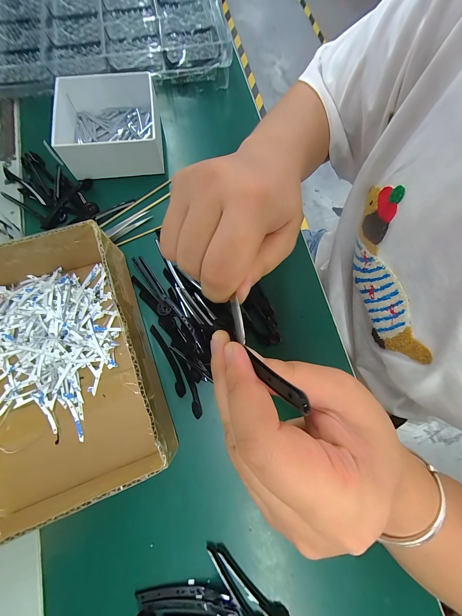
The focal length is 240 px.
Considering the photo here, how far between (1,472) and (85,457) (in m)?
0.066

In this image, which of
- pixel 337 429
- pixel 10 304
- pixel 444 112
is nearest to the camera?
pixel 337 429

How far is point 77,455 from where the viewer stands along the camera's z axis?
203mm

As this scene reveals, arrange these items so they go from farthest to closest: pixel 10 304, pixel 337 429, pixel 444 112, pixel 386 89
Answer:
pixel 10 304 → pixel 386 89 → pixel 444 112 → pixel 337 429

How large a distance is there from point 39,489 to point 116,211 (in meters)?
0.268

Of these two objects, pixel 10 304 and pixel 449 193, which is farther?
pixel 10 304

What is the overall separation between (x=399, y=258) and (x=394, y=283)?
25mm

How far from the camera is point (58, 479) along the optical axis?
19.7 cm

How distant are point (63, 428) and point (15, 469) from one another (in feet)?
0.149

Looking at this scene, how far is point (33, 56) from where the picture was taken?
29.7 centimetres

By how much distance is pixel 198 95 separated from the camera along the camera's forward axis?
326mm

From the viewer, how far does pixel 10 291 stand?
0.226 metres

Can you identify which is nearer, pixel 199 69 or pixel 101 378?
pixel 101 378

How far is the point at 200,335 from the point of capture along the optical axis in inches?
8.91

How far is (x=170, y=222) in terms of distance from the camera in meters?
0.134

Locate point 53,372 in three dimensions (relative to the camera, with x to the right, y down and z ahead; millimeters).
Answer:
(-161, 59, 216)

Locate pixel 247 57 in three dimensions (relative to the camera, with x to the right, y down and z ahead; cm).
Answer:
(9.9, -151.6, 144.3)

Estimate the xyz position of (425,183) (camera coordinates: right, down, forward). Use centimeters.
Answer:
(14.9, -9.6, 18.3)

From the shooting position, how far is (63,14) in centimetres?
31.9

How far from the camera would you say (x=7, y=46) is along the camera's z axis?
0.978 ft

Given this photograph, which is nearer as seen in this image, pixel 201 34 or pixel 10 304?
pixel 10 304

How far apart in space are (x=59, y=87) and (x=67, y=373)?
0.311 m

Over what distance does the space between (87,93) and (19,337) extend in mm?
284
